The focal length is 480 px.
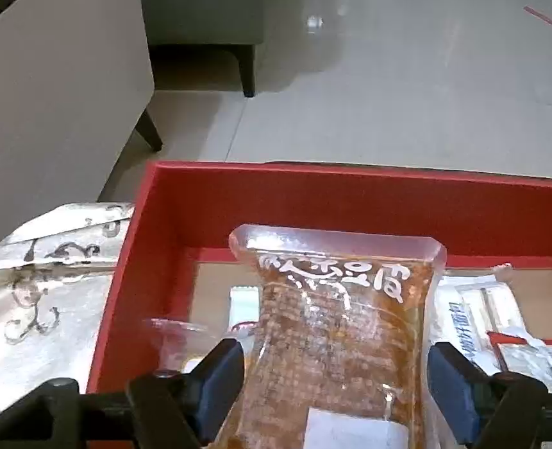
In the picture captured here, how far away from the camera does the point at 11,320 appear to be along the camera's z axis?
0.26 metres

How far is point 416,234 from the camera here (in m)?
0.27

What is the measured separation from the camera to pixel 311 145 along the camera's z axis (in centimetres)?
78.5

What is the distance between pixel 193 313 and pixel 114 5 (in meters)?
0.43

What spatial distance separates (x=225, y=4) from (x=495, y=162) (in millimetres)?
521

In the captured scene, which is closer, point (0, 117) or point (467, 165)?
point (0, 117)

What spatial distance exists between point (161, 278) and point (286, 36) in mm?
917

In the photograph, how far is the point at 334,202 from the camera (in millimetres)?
258

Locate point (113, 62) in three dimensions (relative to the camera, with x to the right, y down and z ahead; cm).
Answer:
(-20.6, -19.9, 54.7)

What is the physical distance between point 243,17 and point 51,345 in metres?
0.62

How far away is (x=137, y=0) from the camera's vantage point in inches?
22.47

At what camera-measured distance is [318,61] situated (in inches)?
37.88

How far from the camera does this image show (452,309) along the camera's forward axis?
238 millimetres

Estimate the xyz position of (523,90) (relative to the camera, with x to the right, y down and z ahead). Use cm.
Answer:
(53.0, -29.8, 91.2)

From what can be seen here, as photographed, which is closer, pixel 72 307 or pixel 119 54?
pixel 72 307

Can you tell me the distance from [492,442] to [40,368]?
9.70 inches

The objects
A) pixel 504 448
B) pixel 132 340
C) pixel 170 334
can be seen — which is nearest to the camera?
pixel 504 448

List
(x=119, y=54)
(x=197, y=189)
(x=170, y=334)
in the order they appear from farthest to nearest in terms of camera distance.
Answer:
1. (x=119, y=54)
2. (x=197, y=189)
3. (x=170, y=334)

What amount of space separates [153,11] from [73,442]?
753 millimetres

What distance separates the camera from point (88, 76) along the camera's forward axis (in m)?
0.49

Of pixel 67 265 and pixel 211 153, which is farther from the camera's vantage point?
pixel 211 153

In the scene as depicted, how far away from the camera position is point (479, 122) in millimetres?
833

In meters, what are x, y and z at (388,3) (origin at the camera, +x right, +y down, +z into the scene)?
(0.291, -0.606, 1.181)
